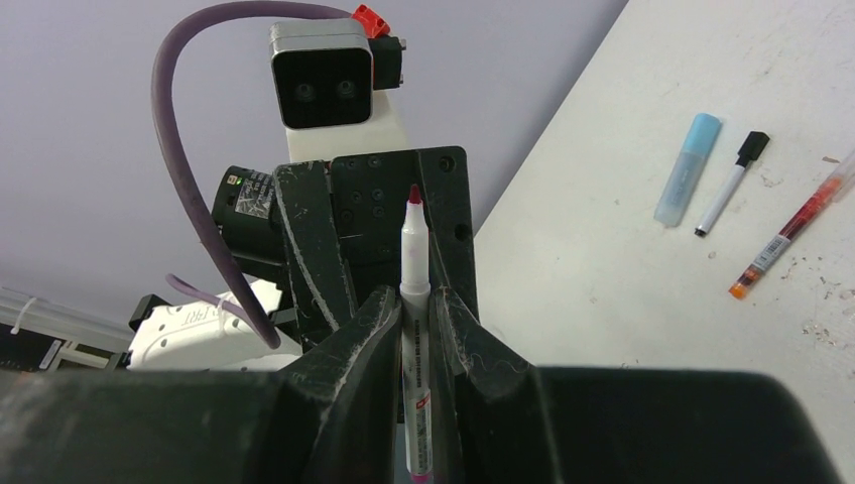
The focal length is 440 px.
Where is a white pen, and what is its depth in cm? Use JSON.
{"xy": [755, 143], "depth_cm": 38.8}
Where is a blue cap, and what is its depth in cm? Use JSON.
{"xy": [705, 128], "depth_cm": 43.2}
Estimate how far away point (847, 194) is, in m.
0.323
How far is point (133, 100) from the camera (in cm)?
55.0
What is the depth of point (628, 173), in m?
0.512
